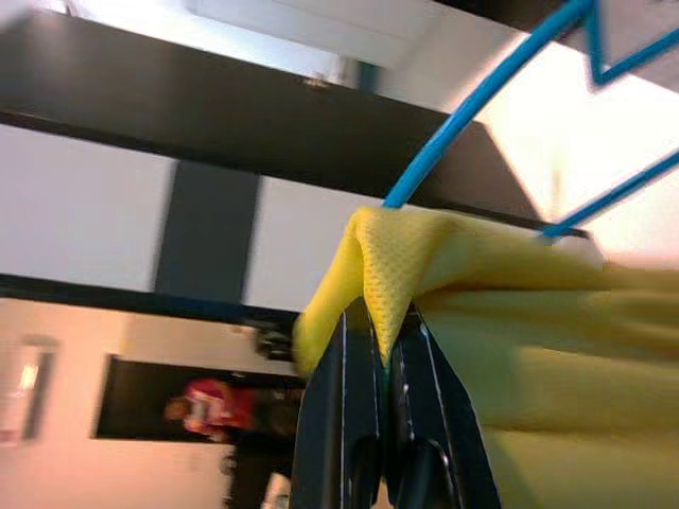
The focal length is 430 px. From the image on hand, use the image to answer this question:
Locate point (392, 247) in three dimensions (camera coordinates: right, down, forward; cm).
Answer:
(1.0, -0.1, 9.1)

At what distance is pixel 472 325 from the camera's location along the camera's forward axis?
0.111 meters

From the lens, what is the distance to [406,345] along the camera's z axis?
0.263ft

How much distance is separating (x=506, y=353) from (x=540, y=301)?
2.2 cm

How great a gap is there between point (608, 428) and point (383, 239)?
71mm

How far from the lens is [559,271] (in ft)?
0.406

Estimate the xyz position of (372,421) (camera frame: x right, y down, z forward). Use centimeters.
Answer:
(0.5, 2.7, 6.9)

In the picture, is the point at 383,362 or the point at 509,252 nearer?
the point at 383,362

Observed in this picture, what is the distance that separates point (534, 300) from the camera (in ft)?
0.390

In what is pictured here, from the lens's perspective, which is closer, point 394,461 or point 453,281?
point 394,461

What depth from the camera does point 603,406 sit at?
0.341 feet

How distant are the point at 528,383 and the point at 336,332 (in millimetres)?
51

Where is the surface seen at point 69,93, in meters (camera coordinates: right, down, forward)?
(-0.558, -0.326, 0.877)

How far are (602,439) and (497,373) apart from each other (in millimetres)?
28

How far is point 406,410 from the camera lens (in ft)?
0.231

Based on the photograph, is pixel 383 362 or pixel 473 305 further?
pixel 473 305

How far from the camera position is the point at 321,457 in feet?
0.215

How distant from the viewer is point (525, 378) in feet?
0.338

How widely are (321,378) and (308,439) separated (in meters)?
0.011

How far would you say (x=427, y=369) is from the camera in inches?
3.03

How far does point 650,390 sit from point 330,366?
87mm
